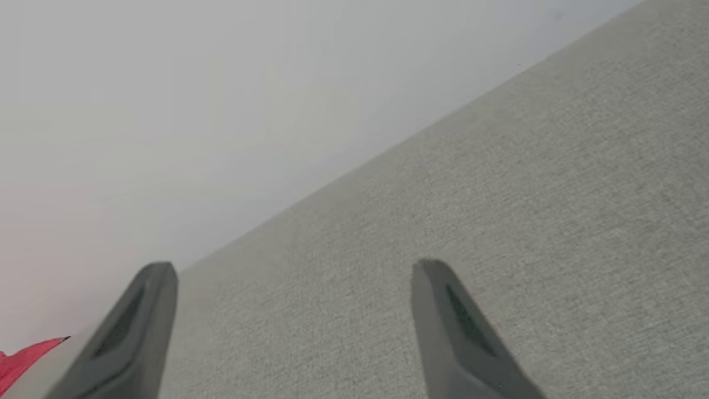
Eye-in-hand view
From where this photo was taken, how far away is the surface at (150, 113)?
60.5 cm
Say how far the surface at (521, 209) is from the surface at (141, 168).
46.9 cm
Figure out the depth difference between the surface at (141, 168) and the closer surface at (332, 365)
33.7 cm
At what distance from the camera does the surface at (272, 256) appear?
43.0 cm
